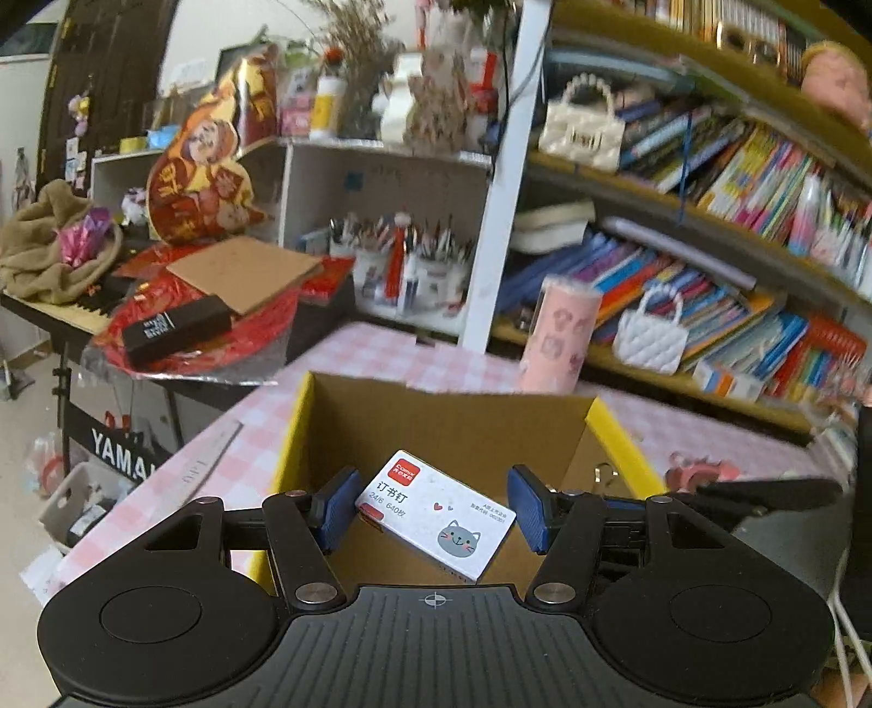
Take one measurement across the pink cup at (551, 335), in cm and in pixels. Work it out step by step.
Actual size ≈ 8.0 cm
Opposite edges: (532, 330), (588, 346)
Apparent size = sqrt((588 - 532)^2 + (346 - 330)^2) = 58 px
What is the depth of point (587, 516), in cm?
8.8
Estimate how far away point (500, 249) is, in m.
0.59
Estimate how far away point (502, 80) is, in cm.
57.3
